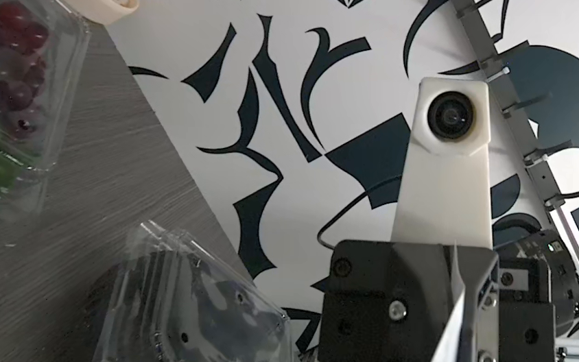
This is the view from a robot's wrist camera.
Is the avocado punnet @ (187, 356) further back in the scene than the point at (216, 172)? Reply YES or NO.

NO.

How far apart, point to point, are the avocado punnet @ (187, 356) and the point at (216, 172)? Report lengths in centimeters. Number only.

40.1

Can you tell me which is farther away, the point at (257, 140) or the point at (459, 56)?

point at (257, 140)

